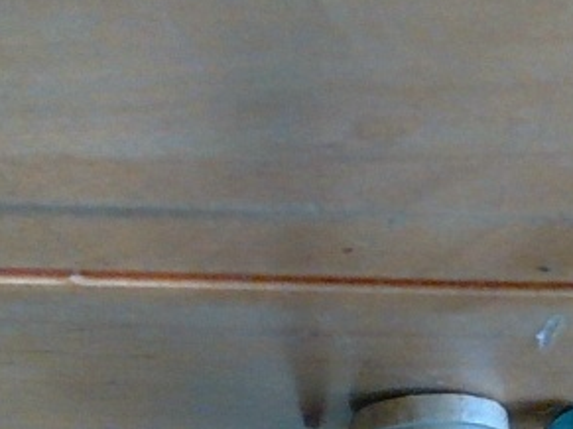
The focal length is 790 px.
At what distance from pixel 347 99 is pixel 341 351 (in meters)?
0.032

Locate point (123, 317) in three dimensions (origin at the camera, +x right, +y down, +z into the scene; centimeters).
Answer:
(-1.4, 0.9, 7.0)

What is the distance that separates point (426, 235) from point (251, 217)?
1.4cm

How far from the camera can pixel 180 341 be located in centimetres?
7.5

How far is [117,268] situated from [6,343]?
17 mm

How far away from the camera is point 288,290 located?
0.218 ft

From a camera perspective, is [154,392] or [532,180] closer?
[532,180]

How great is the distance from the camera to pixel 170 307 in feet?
0.226

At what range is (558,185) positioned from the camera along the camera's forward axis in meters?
0.057

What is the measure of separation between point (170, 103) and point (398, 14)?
0.66 inches

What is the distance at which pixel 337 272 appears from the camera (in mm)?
64

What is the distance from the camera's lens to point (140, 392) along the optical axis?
87 millimetres

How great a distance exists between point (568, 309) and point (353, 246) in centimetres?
2.1

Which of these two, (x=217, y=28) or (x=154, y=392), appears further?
(x=154, y=392)

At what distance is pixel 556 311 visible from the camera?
0.220ft

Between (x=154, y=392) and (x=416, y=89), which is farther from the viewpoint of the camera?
(x=154, y=392)

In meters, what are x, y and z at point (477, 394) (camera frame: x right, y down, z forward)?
(0.021, 0.020, 0.085)

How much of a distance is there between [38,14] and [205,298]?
0.090 feet

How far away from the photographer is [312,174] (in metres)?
0.058

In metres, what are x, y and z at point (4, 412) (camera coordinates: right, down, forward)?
(-0.033, 0.023, 0.093)

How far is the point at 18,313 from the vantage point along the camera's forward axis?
0.229 feet
